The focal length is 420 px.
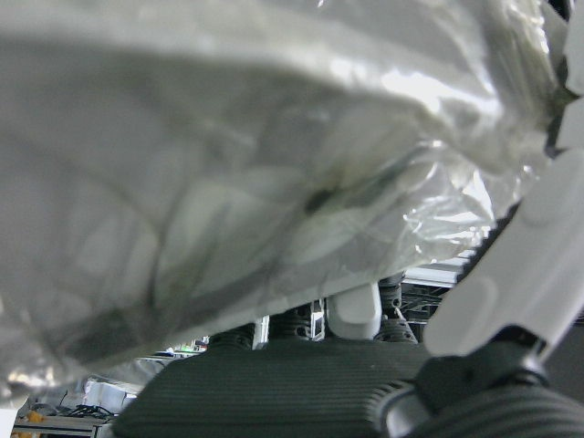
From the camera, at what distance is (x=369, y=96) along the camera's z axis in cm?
13.7

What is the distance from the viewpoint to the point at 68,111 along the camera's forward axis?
115 mm

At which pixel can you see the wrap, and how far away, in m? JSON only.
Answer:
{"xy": [228, 182], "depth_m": 0.142}

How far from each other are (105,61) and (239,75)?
35 mm

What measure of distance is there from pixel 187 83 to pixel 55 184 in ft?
0.252

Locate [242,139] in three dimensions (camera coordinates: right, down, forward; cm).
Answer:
(-1.6, -2.6, 13.4)

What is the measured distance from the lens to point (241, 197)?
0.479 feet

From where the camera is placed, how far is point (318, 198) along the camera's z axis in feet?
0.517

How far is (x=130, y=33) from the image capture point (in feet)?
0.356

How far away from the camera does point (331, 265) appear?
17.4 centimetres

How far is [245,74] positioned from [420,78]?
65 mm

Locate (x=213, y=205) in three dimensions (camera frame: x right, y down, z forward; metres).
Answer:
(-0.027, -0.006, 0.146)

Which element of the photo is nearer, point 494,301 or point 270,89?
point 494,301

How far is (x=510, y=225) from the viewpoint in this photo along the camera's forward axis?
0.120 meters

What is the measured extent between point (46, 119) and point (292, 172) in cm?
7.4

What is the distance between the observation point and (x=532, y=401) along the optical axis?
84 mm

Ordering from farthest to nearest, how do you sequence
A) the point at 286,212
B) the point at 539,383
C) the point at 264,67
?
1. the point at 286,212
2. the point at 264,67
3. the point at 539,383
